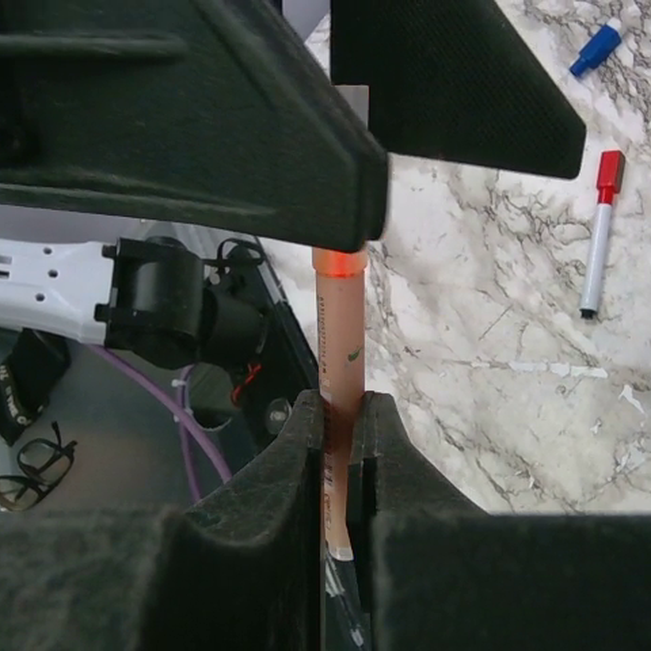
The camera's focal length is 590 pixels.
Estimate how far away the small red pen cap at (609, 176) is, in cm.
35.2
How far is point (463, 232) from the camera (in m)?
0.428
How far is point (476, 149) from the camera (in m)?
0.142
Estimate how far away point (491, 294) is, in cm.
40.1
